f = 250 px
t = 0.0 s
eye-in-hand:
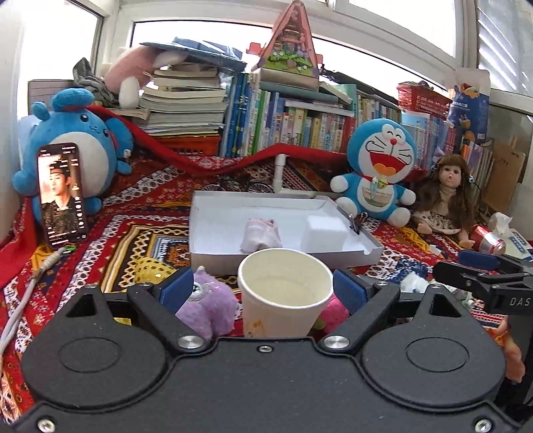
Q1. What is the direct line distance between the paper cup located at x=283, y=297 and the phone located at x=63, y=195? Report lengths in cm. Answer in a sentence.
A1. The real-world distance between the paper cup located at x=283, y=297 and the phone located at x=63, y=195 is approximately 36.4 centimeters.

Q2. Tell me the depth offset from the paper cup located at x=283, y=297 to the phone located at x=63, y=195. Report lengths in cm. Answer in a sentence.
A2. The additional distance from the camera to the phone located at x=63, y=195, beyond the paper cup located at x=283, y=297, is 8.0 centimeters.

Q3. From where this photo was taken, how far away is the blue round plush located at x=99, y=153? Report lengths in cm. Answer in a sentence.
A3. The distance from the camera to the blue round plush located at x=99, y=153 comes out to 38.0 centimeters.

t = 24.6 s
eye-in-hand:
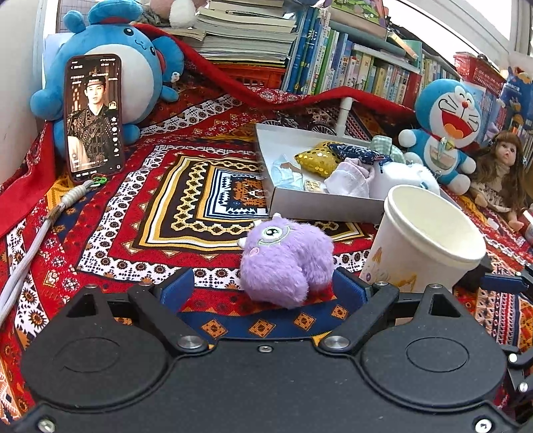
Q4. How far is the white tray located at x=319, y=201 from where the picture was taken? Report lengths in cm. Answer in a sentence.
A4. Seen from the camera, the white tray located at x=319, y=201 lies at a depth of 25.0 centimeters.

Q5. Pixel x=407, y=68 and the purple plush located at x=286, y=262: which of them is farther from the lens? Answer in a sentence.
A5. Given pixel x=407, y=68 and the purple plush located at x=286, y=262, the farther one from the lens is pixel x=407, y=68.

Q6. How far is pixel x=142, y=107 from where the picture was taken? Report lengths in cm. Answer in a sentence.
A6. The z-distance from the camera to pixel x=142, y=107 is 34.0 centimeters.

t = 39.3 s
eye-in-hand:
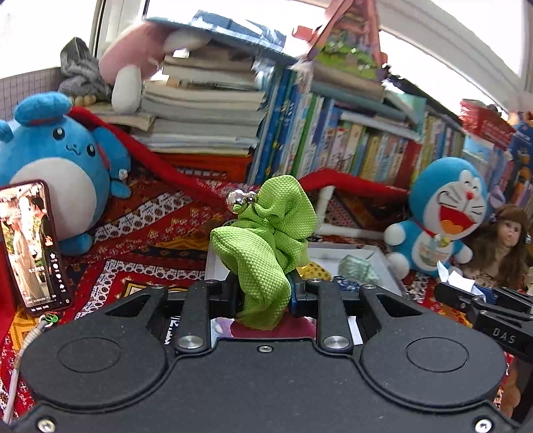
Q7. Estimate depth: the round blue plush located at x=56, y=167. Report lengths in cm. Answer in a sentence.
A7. The distance between the lens and the round blue plush located at x=56, y=167 is 22.7 centimeters.

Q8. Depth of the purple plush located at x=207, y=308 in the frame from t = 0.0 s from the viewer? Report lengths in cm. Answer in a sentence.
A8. The image puts the purple plush located at x=207, y=308 in the frame from t = 0.0 s at a depth of 21.9 centimeters.

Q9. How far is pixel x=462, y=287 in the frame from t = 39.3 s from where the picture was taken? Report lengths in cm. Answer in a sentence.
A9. The image puts pixel x=462, y=287 in the frame from t = 39.3 s at a depth of 17.2 centimeters.

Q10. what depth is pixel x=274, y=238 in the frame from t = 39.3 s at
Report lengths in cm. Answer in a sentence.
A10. The range from the camera to pixel x=274, y=238 in the frame from t = 39.3 s is 13.6 centimeters.

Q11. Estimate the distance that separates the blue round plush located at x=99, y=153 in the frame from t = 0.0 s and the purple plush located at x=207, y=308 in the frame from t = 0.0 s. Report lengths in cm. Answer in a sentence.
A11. The purple plush located at x=207, y=308 in the frame from t = 0.0 s lies at a distance from the blue round plush located at x=99, y=153 in the frame from t = 0.0 s of about 36.0 centimeters.

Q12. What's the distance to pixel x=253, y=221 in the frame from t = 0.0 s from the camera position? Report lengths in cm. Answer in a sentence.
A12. The distance from the camera to pixel x=253, y=221 in the frame from t = 0.0 s is 35.2 centimeters.

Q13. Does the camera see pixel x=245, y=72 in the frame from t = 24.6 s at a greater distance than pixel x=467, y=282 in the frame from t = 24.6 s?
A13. Yes.

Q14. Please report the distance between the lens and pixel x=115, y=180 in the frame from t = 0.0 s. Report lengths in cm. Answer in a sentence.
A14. Pixel x=115, y=180 in the frame from t = 0.0 s appears at a camera distance of 48.7 centimeters.

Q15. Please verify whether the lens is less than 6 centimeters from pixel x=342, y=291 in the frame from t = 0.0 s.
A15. No.

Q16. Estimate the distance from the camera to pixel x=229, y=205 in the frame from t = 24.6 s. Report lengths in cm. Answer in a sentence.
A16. Pixel x=229, y=205 in the frame from t = 24.6 s appears at a camera distance of 26.1 centimeters.

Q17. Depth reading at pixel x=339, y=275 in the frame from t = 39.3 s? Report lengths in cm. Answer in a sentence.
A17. From the look of it, pixel x=339, y=275 in the frame from t = 39.3 s is 34.0 centimeters from the camera.

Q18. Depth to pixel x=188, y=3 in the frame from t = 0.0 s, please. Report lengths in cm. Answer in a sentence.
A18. The range from the camera to pixel x=188, y=3 in the frame from t = 0.0 s is 55.3 centimeters.

